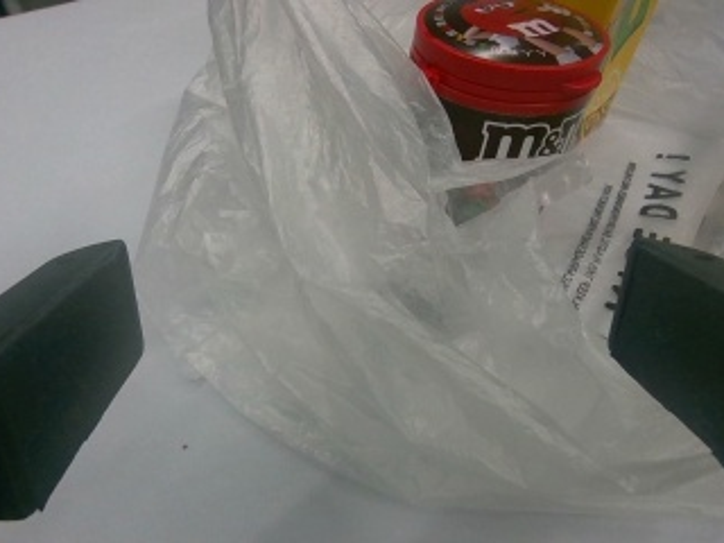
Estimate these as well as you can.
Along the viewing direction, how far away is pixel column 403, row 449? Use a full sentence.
Looking through the camera, pixel column 403, row 449 is about 14.0 cm away.

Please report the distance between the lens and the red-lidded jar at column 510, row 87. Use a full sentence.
The depth of the red-lidded jar at column 510, row 87 is 15.1 cm.

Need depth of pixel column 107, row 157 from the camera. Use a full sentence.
Measured from the camera, pixel column 107, row 157 is 23.0 cm away.

